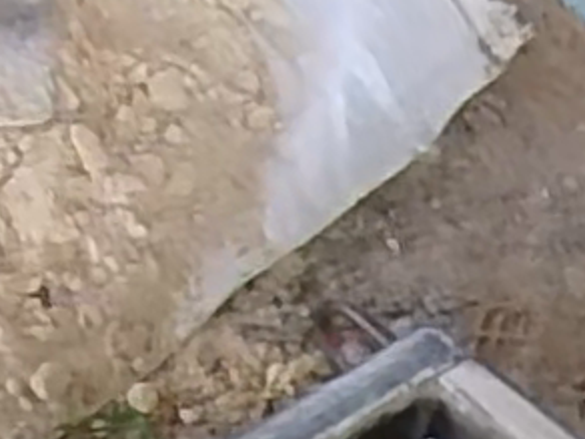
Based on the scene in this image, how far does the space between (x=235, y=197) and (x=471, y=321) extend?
0.141 metres

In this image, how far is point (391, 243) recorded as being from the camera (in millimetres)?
716

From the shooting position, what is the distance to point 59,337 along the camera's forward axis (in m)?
0.609

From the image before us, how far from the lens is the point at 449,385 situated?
48.6 cm

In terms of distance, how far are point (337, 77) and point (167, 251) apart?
0.173m

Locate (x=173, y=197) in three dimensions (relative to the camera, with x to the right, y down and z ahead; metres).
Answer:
(-0.062, -0.012, 0.678)

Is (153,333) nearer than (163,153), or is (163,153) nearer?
(153,333)

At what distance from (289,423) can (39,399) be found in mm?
164

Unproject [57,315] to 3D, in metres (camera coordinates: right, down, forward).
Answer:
(-0.113, 0.046, 0.612)

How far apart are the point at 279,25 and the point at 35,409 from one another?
334mm

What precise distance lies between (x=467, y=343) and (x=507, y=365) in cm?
2.3

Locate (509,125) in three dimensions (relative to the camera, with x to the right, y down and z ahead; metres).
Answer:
(0.131, -0.057, 0.813)

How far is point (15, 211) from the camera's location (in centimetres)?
64.3

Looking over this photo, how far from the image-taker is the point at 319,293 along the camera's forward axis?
673 mm

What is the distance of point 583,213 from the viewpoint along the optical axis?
0.755 metres

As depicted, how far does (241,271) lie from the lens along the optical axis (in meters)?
0.664

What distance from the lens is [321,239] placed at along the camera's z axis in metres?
0.700

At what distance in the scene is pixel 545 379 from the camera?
25.87 inches

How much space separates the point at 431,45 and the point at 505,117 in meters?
0.064

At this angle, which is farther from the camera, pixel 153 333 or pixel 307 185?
pixel 307 185
